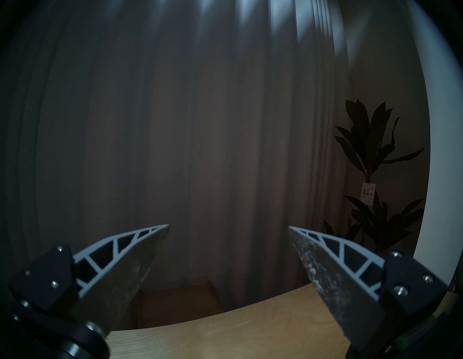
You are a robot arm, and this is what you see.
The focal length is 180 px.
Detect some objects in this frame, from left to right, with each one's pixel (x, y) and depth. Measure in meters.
gray curtain: [213, 121]; 0.862 m
green potted plant: [363, 145]; 0.933 m
white paper tag: [367, 195]; 0.928 m

